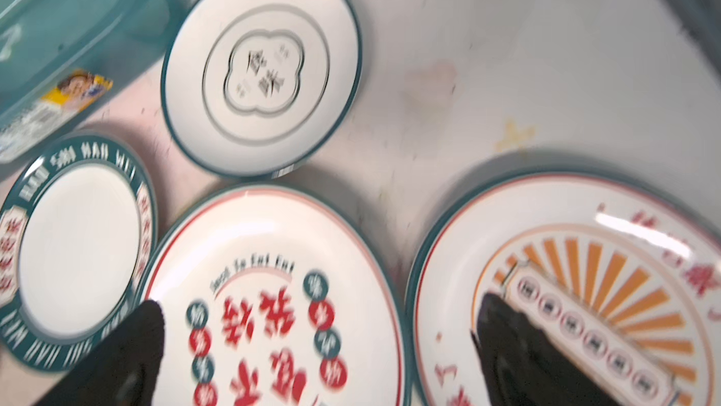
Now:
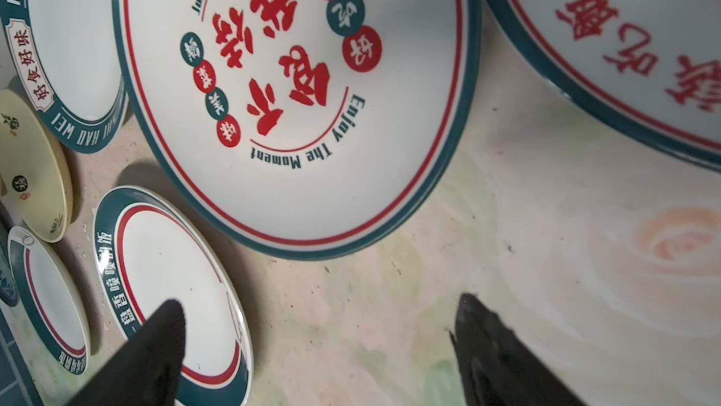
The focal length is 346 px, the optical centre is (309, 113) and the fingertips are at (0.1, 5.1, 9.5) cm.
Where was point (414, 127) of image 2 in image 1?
out of view
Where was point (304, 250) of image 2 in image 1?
out of view
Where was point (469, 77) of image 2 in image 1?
out of view
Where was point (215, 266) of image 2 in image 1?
out of view
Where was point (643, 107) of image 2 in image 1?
out of view
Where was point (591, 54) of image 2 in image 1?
out of view
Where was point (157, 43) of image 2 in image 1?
[169, 301]
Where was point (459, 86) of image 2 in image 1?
out of view
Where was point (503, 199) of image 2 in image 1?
out of view
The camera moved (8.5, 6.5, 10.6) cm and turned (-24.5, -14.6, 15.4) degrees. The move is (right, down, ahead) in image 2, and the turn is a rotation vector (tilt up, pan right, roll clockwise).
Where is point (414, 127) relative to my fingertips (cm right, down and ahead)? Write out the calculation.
In image 1: out of view, so can't triangulate
Depth ≈ 14.4 cm
Right of the camera = (x - centre x) × depth / focal length = (414 - 309) × 14.4 / 346 = 4.4 cm
Down from the camera = (y - centre y) × depth / focal length = (127 - 113) × 14.4 / 346 = 0.6 cm
Offset = (right, down, depth) - fingertips = (4.4, 0.6, 14.4) - (0.1, 5.1, 9.5) = (4.3, -4.5, 4.9) cm
Between the fingers? no
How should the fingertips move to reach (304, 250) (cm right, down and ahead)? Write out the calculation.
In image 1: out of view, so can't triangulate
Depth ≈ 17.8 cm
Right of the camera ≈ -0.3 cm
Down from the camera ≈ 6.6 cm
Offset = (right, down, depth) - fingertips = (-0.3, 6.6, 17.8) - (0.1, 5.1, 9.5) = (-0.4, 1.5, 8.3) cm
Between the fingers? no
